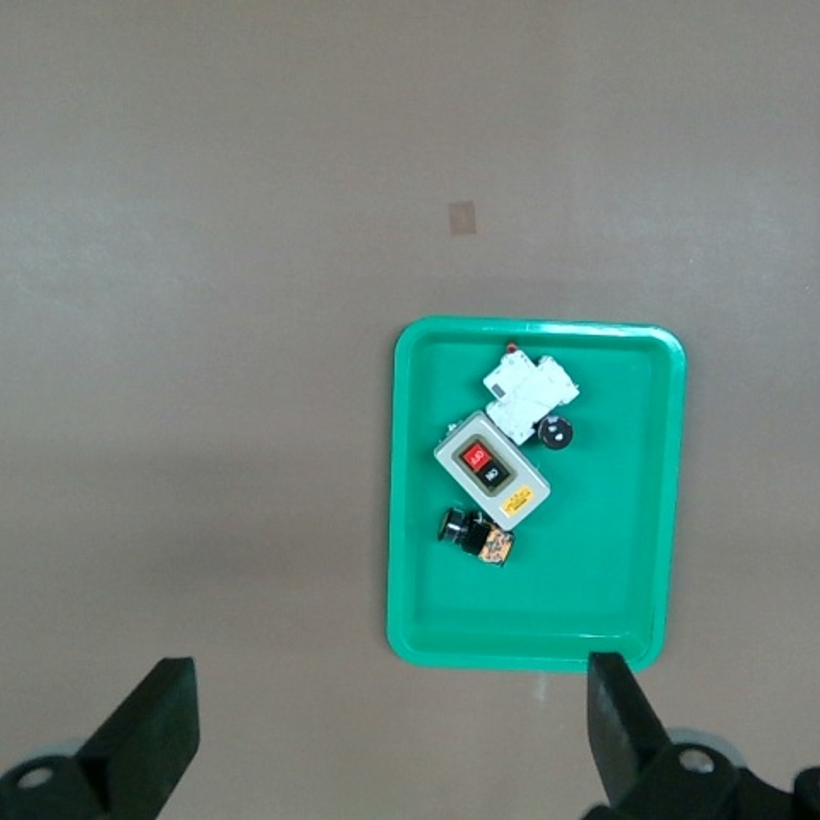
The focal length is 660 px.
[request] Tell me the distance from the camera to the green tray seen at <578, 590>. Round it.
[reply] Approx. 64 centimeters.
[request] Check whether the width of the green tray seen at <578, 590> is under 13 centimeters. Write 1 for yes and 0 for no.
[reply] 0
